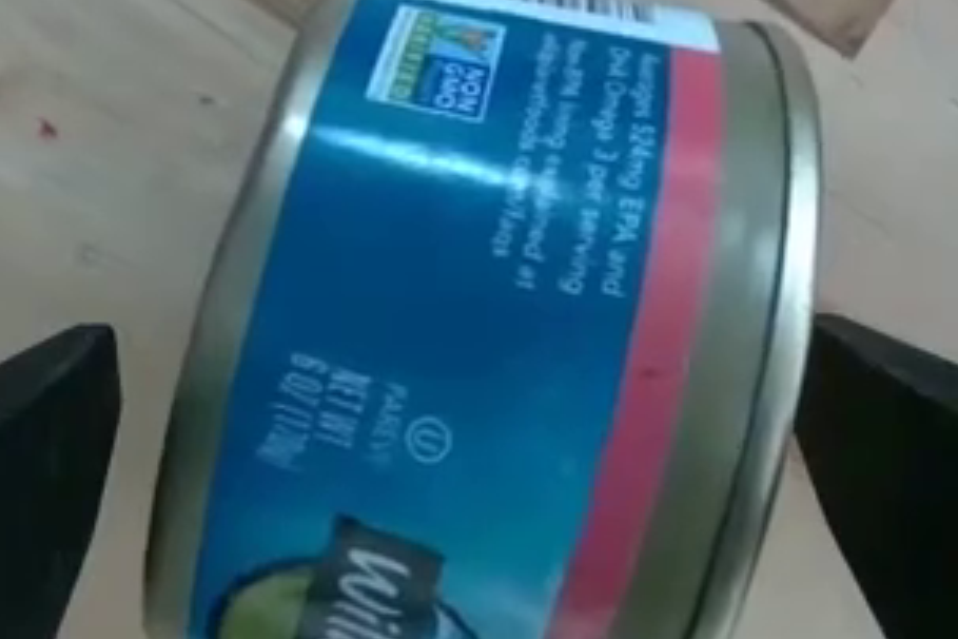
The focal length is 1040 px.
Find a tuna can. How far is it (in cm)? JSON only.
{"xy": [488, 393], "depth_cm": 7.7}
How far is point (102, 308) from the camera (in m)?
0.157
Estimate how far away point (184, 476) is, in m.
0.082
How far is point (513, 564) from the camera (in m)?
0.077
